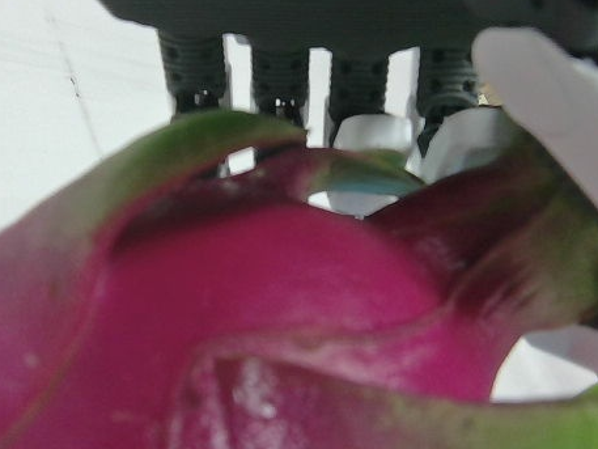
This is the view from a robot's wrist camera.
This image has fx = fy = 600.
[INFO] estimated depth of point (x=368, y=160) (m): 0.129
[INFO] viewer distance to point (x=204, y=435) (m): 0.069
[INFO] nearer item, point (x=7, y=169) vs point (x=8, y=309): point (x=8, y=309)
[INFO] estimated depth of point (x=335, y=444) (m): 0.071
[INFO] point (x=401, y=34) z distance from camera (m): 0.096
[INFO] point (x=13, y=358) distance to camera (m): 0.078
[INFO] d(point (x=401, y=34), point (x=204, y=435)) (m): 0.066
